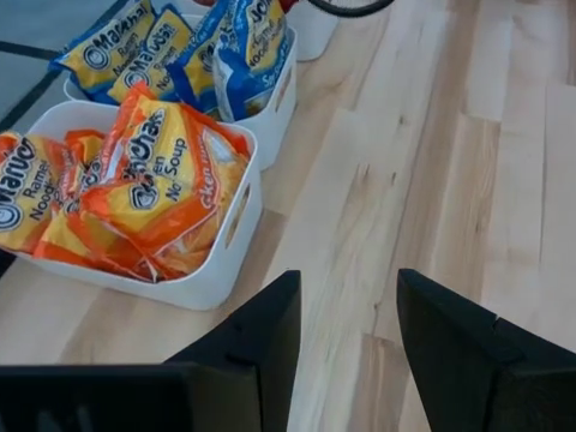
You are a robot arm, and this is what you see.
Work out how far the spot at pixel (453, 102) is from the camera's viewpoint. 0.430 meters
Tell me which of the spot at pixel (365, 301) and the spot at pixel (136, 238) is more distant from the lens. the spot at pixel (365, 301)
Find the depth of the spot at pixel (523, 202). 0.351 meters
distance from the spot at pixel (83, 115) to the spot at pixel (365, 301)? 0.295 meters
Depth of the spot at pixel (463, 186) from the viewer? 0.367 meters
